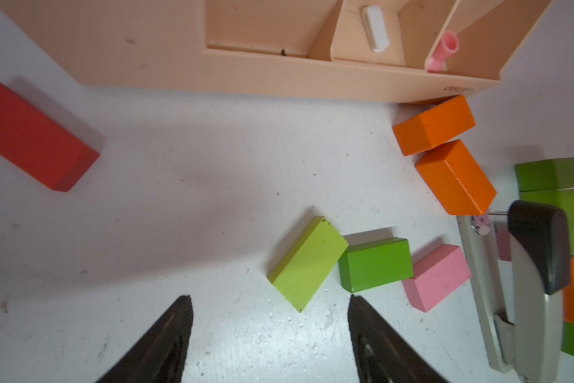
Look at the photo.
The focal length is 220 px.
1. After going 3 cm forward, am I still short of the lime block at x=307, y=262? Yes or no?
yes
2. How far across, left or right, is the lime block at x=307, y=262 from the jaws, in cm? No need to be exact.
right 3
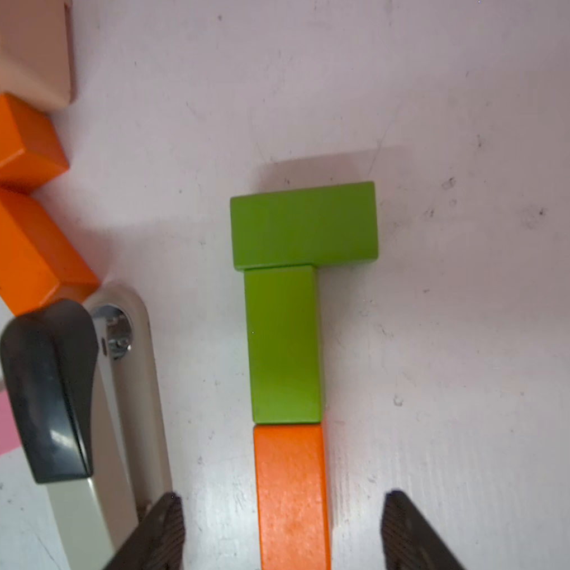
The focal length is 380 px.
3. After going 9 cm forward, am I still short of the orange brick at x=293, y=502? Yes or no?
no
